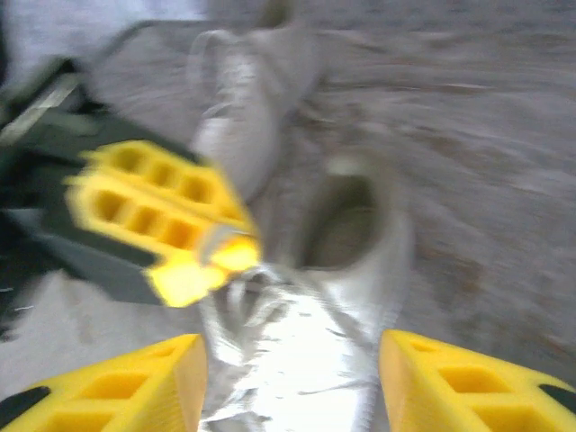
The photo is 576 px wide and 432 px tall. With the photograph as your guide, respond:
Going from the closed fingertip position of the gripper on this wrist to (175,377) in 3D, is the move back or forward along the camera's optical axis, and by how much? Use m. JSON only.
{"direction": "back", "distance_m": 0.021}

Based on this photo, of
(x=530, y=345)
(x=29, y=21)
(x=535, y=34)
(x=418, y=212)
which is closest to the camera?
(x=530, y=345)

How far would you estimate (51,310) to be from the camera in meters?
0.370

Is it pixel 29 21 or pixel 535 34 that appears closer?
pixel 535 34

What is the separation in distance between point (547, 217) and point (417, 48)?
0.955 feet

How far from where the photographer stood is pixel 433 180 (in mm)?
343

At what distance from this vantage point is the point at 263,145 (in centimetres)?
38.1

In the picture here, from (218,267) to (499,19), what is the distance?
52.5cm

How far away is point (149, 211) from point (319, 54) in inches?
18.67

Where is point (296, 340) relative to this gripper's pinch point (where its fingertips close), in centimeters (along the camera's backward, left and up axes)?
(-11.0, -0.3, -3.7)

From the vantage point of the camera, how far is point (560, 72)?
15.05 inches

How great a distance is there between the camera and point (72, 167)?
0.119 metres

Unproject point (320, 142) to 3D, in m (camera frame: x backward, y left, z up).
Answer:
(-0.412, -0.037, 0.086)

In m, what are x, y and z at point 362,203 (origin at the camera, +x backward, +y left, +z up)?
(-0.291, -0.060, 0.010)

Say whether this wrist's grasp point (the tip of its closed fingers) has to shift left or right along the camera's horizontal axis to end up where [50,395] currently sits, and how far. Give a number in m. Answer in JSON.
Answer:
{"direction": "left", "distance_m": 0.044}

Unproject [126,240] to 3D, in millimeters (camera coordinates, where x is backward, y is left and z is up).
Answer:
(-111, 52, -8)

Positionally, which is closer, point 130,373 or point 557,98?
point 130,373

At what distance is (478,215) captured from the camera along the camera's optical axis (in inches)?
12.22

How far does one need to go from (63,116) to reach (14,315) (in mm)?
78

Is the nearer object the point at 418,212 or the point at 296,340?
the point at 296,340

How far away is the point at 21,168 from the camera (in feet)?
0.374

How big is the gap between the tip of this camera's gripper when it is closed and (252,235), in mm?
49

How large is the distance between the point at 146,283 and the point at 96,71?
71.6 cm

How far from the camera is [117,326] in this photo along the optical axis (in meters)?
0.338

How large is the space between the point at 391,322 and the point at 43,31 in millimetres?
776

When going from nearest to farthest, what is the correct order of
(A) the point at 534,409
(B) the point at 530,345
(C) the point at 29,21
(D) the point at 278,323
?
1. (A) the point at 534,409
2. (D) the point at 278,323
3. (B) the point at 530,345
4. (C) the point at 29,21

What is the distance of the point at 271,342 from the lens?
20.2cm
